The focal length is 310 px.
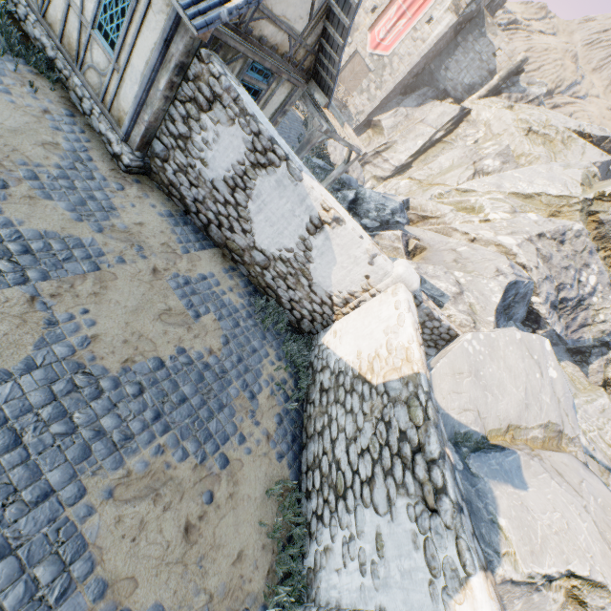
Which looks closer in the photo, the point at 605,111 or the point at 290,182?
the point at 290,182

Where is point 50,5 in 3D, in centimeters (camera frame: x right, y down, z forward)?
(-554, -651, 663)

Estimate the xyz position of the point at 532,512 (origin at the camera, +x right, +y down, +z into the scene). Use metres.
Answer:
(3.37, 3.08, 4.55)

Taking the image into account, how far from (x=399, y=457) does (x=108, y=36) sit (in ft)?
31.3

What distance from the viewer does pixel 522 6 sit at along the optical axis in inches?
2549

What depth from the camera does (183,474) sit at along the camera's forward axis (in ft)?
15.2

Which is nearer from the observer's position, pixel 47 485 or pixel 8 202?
pixel 47 485

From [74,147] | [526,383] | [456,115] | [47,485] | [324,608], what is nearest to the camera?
[47,485]

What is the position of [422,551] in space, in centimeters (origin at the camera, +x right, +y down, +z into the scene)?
(149, 313, 388)

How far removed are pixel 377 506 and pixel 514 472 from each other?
2.57m

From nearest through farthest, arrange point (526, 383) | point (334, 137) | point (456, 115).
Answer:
point (526, 383), point (334, 137), point (456, 115)

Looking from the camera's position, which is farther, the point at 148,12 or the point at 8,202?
the point at 148,12

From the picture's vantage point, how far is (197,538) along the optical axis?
14.3 ft

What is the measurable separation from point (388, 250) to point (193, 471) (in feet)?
34.7

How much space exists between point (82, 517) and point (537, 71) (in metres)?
81.5

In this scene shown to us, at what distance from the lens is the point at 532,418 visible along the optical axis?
677cm

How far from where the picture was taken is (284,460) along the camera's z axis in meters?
5.96

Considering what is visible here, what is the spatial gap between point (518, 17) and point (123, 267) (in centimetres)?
9130

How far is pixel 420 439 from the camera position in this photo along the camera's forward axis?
4625 mm

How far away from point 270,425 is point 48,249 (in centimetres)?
495

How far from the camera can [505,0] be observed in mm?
34062

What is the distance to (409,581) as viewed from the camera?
383 centimetres

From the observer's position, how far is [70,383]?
425 centimetres
